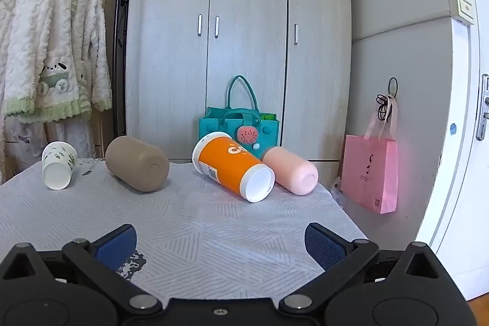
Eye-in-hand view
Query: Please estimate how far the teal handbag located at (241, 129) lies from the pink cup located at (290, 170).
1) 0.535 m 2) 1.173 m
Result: 1
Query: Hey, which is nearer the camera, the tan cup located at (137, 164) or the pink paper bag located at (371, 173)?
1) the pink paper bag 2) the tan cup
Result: 2
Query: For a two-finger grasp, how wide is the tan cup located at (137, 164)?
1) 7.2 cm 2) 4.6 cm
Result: 1
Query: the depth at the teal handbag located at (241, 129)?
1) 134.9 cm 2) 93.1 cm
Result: 2
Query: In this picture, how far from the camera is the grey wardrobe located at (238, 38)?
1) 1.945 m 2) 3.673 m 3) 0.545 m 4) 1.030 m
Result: 4
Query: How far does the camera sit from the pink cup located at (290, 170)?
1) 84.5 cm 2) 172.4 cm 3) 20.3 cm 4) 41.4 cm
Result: 4
